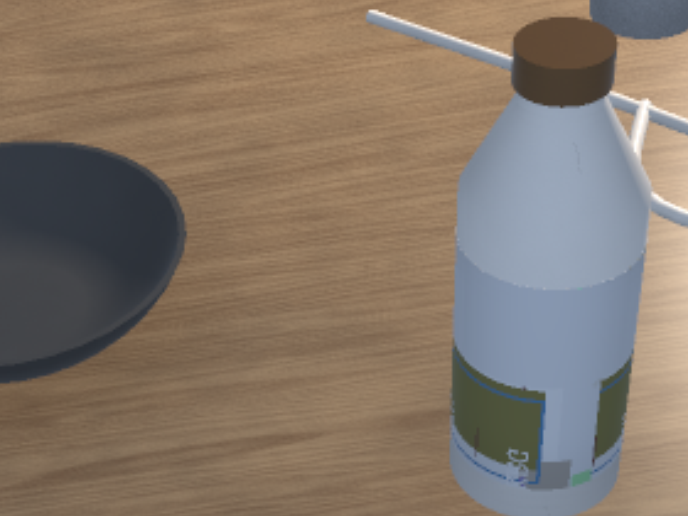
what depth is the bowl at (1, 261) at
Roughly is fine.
around 711 millimeters
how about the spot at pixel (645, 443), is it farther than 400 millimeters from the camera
yes
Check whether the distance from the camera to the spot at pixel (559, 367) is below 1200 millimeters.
yes
